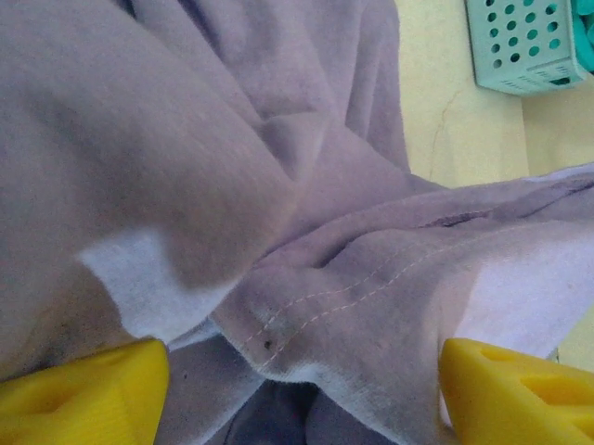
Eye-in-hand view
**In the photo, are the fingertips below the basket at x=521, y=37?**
Yes.

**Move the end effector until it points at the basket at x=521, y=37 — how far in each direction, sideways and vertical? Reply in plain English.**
Approximately 204 millimetres right and 81 millimetres up.

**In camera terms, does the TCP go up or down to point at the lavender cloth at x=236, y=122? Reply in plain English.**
It's up.

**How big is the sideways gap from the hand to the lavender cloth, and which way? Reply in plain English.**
17 millimetres left.

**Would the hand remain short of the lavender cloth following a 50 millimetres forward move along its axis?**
no

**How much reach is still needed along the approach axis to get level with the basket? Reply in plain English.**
309 millimetres.

